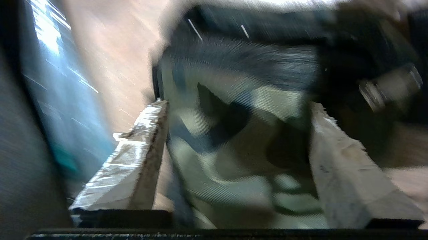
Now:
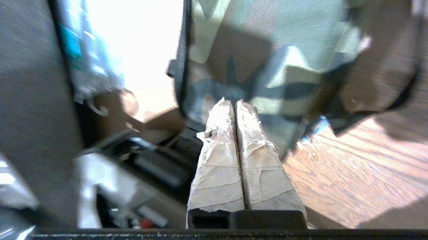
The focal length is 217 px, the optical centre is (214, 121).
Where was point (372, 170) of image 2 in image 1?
out of view
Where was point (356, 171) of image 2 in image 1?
out of view
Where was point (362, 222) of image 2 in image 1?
out of view
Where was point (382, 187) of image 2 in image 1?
out of view
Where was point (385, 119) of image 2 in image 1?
out of view
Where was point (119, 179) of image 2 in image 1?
out of view
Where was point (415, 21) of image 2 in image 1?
out of view
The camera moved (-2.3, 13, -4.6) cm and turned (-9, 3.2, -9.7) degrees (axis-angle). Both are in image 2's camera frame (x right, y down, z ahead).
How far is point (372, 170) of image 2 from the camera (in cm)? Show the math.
In image 1: out of view, so can't triangulate
Depth by eye: about 41.6 cm
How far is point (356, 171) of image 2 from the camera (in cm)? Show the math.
In image 1: out of view, so can't triangulate
Depth by eye: about 43.2 cm
